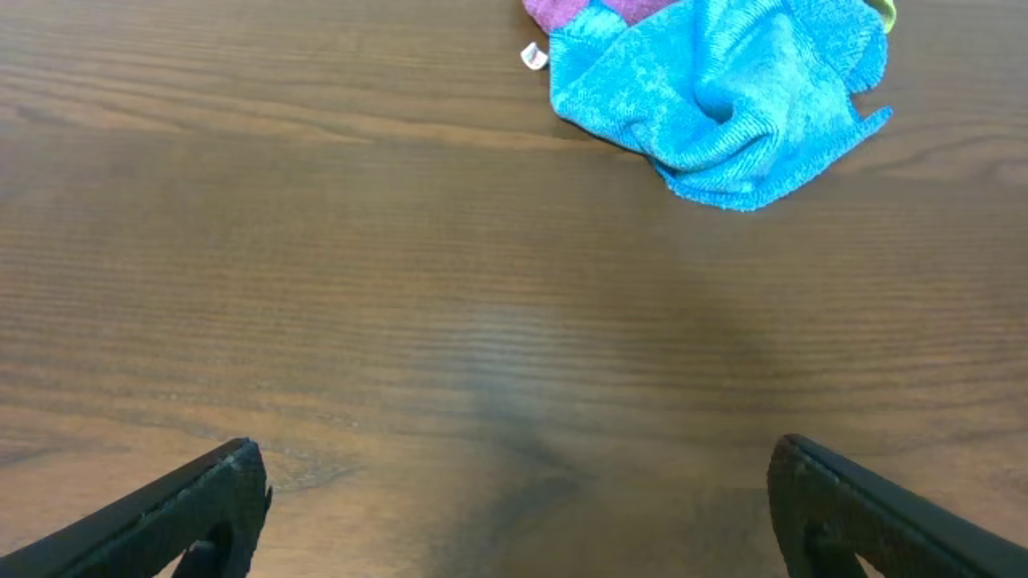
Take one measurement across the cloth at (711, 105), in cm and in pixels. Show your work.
True span ≈ 17.6 cm
Edges: (553, 105), (855, 105)
Apparent span = 855 - 553 = 302 px
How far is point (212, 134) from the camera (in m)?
0.292
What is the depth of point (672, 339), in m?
0.230
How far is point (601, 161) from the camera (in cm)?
29.4
